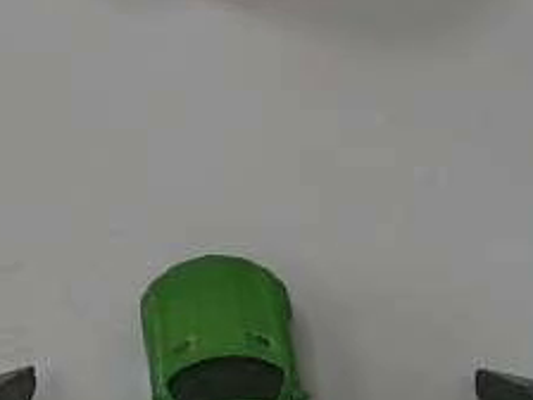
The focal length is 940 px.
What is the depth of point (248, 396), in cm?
21.3
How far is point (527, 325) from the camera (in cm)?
24.6
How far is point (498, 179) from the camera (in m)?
0.27
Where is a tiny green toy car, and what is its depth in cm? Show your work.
Location: (215, 315)
Opposite edges: (151, 370), (293, 356)
Apparent size = √((293 - 151)² + (370 - 356)²) = 143 px
True size ≈ 3.4 cm
Depth = focal length × true size / apparent size = 940 × 3.4 / 143 = 22.3 cm
